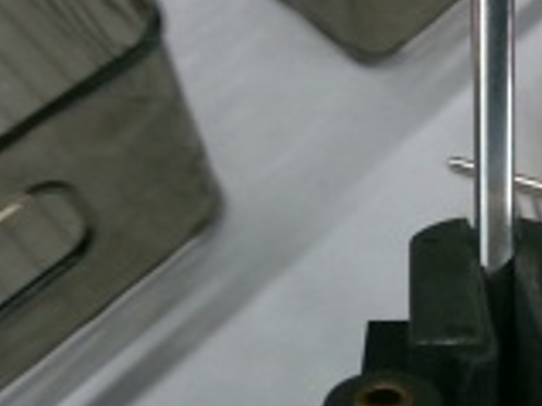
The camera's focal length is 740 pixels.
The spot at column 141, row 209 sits 0.185m from the camera.
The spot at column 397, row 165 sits 0.214m from the camera.
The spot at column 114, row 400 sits 0.195m from the camera.
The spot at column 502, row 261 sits 0.093m from the camera.
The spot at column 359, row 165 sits 0.216m from the camera.
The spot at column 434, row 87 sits 0.225m from the camera.
